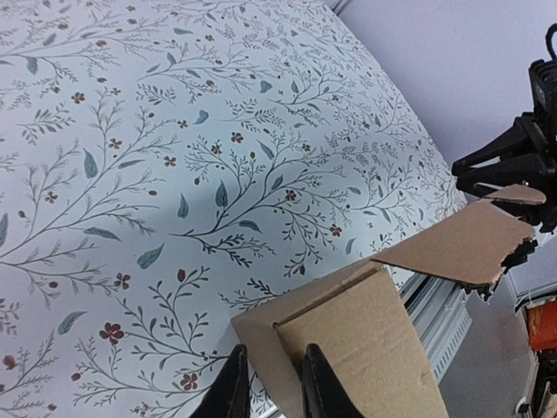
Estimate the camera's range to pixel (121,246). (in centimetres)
23.8 centimetres.

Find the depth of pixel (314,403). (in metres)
0.069 metres.

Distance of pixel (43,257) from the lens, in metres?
0.197 metres.

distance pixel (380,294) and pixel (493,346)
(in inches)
22.5 inches.

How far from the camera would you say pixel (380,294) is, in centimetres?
14.6 centimetres.

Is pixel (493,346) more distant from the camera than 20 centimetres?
Yes.

